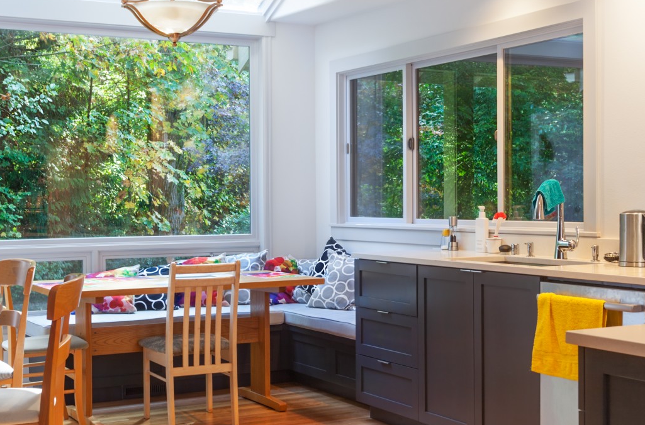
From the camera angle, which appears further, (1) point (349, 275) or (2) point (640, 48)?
(1) point (349, 275)

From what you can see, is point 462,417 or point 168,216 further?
point 168,216

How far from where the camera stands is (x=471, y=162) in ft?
18.3

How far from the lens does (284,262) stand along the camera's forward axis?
6.09 meters

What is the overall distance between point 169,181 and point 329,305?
1.49 m

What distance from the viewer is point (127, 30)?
6.58 m

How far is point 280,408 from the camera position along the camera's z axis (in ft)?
17.7

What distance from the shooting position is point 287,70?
23.1 ft

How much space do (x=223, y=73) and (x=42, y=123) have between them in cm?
133

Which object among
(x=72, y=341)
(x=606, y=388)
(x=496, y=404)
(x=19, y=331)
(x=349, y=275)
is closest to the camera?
(x=606, y=388)

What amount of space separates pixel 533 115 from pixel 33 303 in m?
3.66

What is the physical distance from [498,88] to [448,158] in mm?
673

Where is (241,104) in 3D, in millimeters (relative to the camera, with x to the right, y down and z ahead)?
(-590, -796, 7021)

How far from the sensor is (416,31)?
5.93 metres

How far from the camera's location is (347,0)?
613 cm

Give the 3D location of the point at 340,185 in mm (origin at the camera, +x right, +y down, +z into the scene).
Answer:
(137, -197, 6844)

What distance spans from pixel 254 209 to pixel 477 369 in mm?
3120

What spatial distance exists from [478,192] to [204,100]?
2336mm

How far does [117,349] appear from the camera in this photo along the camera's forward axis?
5344 millimetres

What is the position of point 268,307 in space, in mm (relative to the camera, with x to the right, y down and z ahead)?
(-313, 560, 5529)

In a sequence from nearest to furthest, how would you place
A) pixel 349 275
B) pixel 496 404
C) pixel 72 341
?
pixel 496 404, pixel 72 341, pixel 349 275

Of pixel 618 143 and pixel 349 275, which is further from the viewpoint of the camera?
pixel 349 275

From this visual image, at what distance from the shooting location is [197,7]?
5.10 metres
